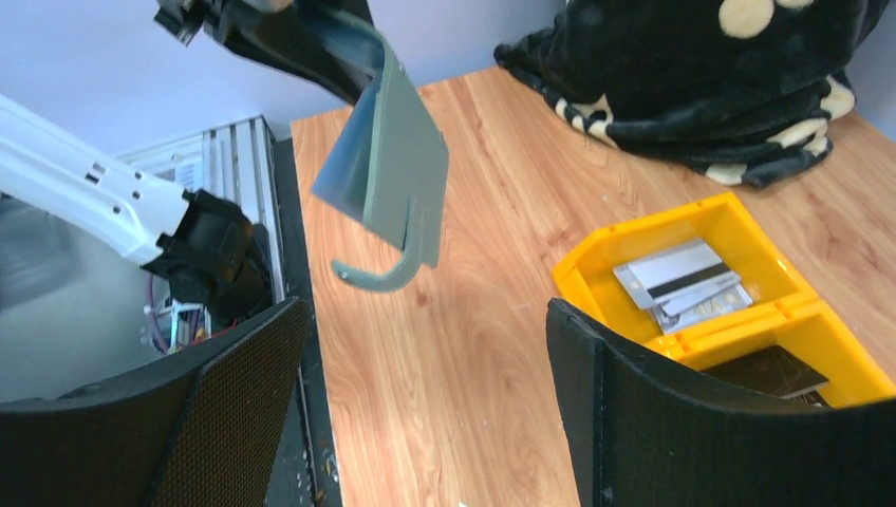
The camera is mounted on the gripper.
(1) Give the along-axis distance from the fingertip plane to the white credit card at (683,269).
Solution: About 194 mm.
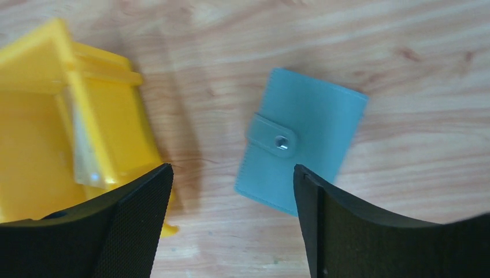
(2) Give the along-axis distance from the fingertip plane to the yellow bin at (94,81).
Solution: About 70 mm.
